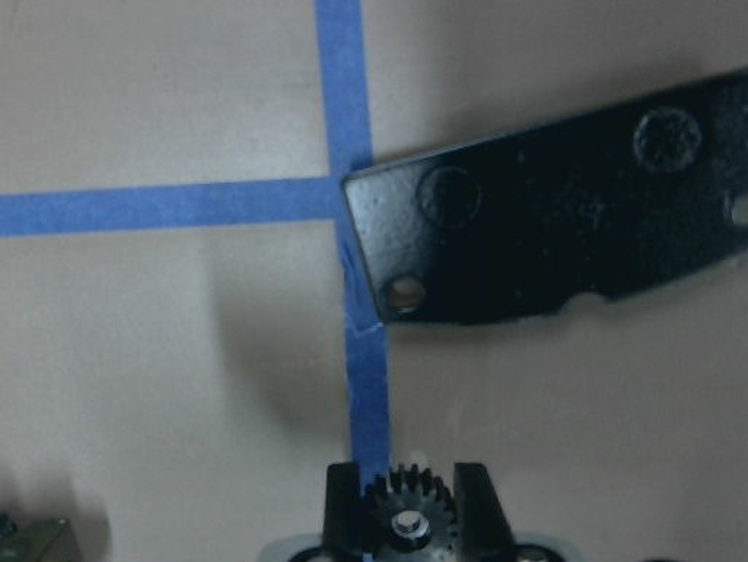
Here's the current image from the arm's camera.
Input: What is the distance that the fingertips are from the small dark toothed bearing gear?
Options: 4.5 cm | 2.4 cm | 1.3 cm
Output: 1.3 cm
